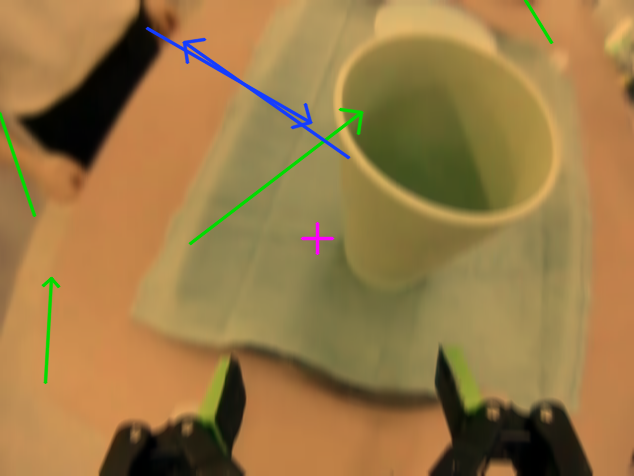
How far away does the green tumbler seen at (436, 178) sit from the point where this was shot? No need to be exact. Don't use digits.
Two hundred one millimetres.
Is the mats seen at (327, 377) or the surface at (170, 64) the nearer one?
The mats seen at (327, 377).
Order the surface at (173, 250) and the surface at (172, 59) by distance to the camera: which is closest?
The surface at (173, 250).
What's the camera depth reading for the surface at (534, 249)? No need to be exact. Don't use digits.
Two hundred fifty-nine millimetres.
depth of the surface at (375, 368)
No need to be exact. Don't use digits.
Two hundred thirty-seven millimetres.
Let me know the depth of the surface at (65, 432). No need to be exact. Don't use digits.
Two hundred twenty-three millimetres.
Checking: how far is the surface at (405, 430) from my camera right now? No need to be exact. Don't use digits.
Two hundred twenty-six millimetres.
